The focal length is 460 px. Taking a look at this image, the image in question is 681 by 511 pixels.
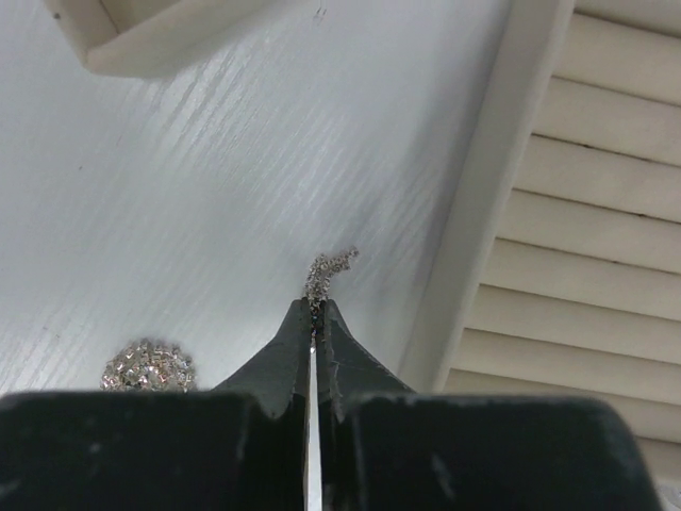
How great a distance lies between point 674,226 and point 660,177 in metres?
0.016

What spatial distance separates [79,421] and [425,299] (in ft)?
0.428

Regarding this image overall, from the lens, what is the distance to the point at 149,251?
0.476 feet

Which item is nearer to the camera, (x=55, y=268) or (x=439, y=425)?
(x=439, y=425)

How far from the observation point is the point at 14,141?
131 millimetres

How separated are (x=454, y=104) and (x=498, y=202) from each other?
3.5cm

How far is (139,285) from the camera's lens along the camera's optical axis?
14.9cm

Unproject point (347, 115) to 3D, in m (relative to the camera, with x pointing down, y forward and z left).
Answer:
(-0.041, 0.135, -0.002)

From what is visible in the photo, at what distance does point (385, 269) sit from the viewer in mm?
152

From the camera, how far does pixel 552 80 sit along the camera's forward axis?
0.403 feet

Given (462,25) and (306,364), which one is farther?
(462,25)

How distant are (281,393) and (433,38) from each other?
10.5cm

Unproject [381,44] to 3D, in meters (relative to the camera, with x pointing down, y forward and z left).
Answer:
(-0.059, 0.129, -0.011)

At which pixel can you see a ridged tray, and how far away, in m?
(636, 213), 0.138 m

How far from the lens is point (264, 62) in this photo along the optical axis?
128mm

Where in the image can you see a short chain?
[329,266]

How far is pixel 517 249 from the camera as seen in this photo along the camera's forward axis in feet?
0.452

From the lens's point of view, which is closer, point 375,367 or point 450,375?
point 375,367

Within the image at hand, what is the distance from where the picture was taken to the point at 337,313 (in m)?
0.127
